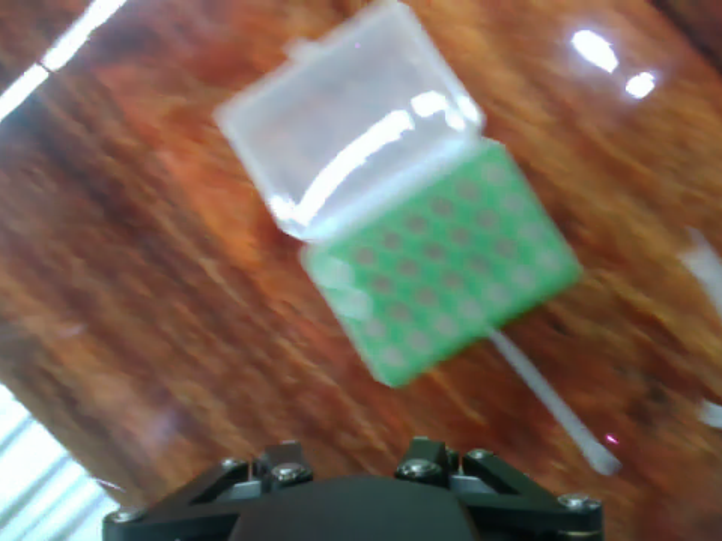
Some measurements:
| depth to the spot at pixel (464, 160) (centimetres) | 36.3 |
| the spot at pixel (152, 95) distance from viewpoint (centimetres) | 50.0 |
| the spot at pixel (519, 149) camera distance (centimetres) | 49.4 |
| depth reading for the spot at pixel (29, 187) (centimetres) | 50.7 |
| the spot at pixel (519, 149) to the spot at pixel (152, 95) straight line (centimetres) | 27.1 |
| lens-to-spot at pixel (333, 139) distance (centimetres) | 49.1 |
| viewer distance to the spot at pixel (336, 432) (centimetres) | 51.1 |
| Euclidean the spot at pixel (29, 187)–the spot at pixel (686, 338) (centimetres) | 49.7 |
